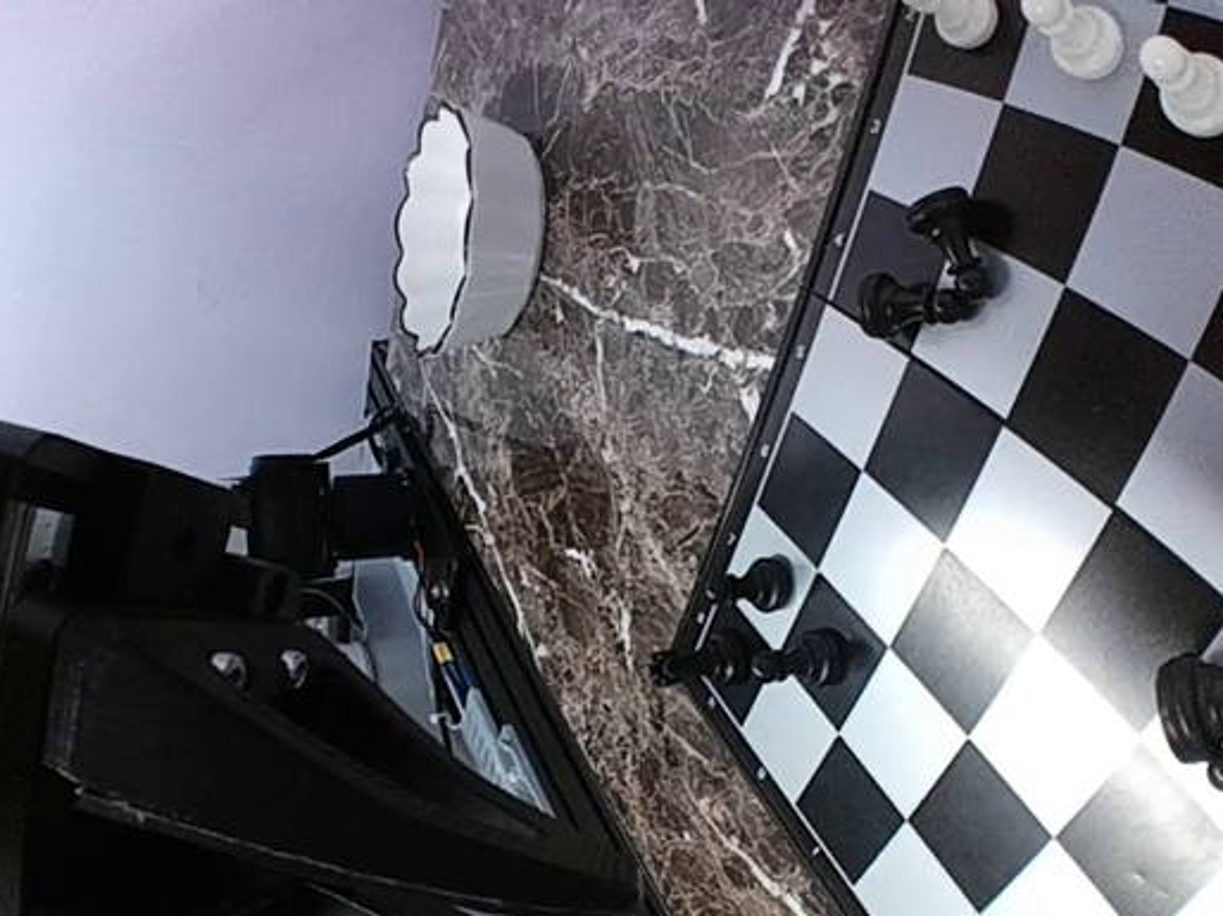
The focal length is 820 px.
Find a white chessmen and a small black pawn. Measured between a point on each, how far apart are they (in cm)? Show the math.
White chessmen: pixel (1200, 89), depth ≈ 9.6 cm
Small black pawn: pixel (762, 584), depth ≈ 22.7 cm
Offset across the image ≈ 10.3 cm
Depth offset = 22.7 − 9.6 = 13.1 cm
Total distance = √(offset across the image² + depth offset²) = √(10.3² + 13.1²) = 16.7 cm
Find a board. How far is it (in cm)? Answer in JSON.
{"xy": [1079, 486], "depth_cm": 14.2}
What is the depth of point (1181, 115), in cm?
10.3
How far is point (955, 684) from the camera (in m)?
0.17
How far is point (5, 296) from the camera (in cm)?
52.0
